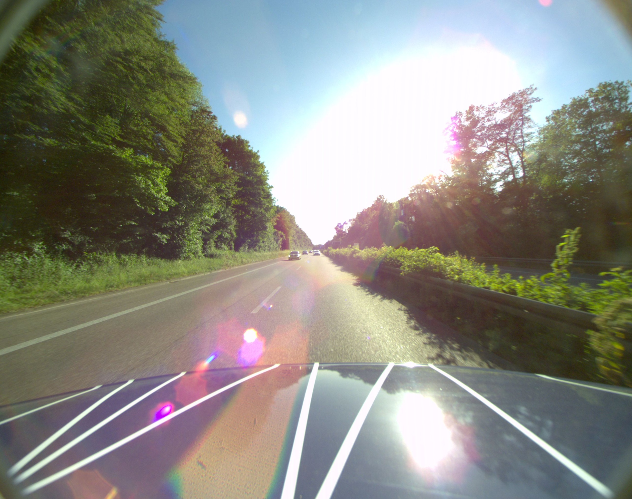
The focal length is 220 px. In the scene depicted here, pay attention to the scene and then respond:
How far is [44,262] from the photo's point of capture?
32.8 feet

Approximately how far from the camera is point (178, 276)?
532 inches

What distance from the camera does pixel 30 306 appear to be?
21.5 ft

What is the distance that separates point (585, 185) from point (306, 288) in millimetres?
22951

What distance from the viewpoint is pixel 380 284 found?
9.88 meters

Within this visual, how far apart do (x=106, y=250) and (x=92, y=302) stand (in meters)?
7.66

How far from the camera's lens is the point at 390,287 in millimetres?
8255

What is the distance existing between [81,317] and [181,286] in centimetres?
501

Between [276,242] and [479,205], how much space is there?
45472 millimetres

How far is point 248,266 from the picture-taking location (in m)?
23.4

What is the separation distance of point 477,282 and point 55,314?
38.1ft

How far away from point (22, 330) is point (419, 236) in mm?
44234

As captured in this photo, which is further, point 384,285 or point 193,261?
point 193,261

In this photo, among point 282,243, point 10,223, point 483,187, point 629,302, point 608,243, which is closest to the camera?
point 629,302

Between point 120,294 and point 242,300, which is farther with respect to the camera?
point 120,294

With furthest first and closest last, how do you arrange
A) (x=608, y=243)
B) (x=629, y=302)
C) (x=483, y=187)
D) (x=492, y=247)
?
(x=483, y=187) > (x=492, y=247) > (x=608, y=243) > (x=629, y=302)

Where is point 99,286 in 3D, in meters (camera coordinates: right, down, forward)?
(-8.75, 1.40, 8.93)

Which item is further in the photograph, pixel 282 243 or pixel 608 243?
pixel 282 243

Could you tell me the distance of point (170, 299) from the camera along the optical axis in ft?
26.8

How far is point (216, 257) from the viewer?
24442 millimetres

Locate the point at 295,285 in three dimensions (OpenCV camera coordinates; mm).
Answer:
(-1041, 1590, 10551)

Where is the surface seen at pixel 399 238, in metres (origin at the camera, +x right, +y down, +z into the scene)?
(19.85, -3.16, 53.85)

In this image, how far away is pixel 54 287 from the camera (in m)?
8.44
